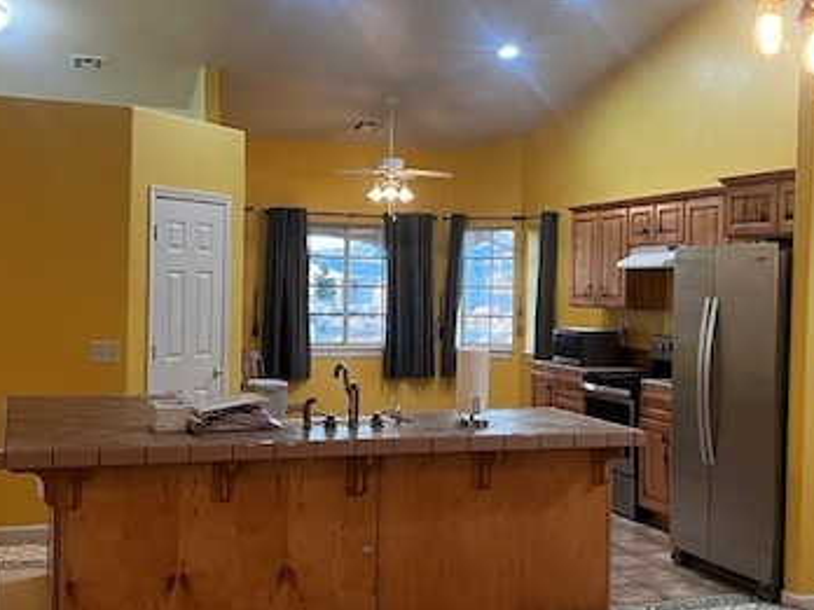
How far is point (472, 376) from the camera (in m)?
4.17
